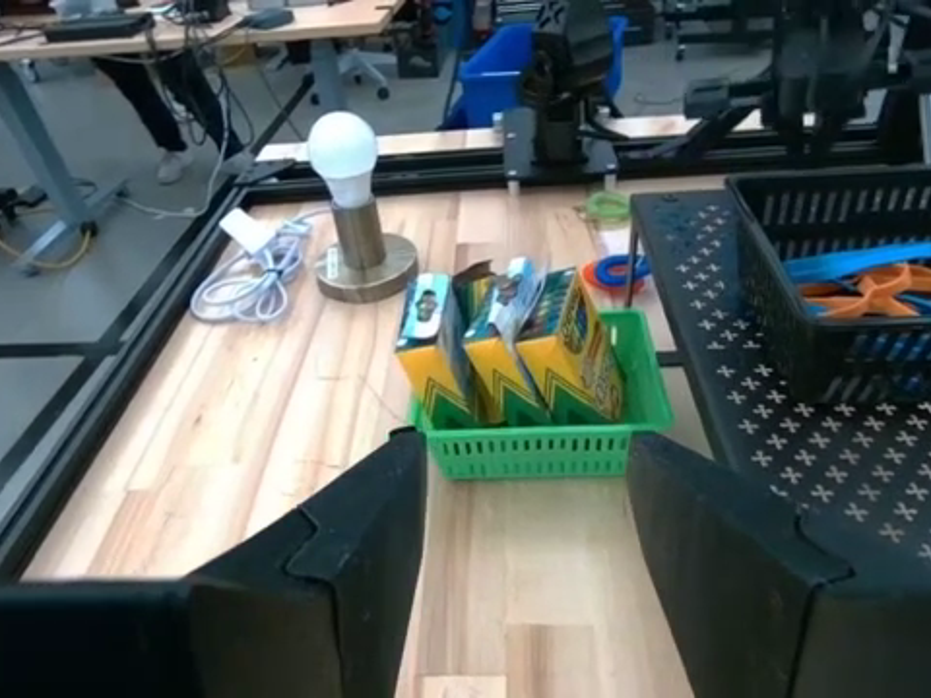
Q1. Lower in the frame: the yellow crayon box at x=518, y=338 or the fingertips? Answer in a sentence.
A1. In the frame, the fingertips appear lower than the yellow crayon box at x=518, y=338.

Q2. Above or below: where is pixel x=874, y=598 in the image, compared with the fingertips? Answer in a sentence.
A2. In the image, pixel x=874, y=598 is below the fingertips.

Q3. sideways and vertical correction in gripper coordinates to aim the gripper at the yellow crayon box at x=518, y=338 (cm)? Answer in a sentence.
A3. In the gripper frame, pointing the fingers straight at the yellow crayon box at x=518, y=338 calls for a shift of 1.4 cm to the right and 6.0 cm down.

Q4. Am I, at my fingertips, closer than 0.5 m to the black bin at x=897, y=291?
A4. yes

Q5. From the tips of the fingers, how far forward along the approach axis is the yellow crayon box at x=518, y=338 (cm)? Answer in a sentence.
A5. The axial distance from the jaws to the yellow crayon box at x=518, y=338 is 24.9 cm.

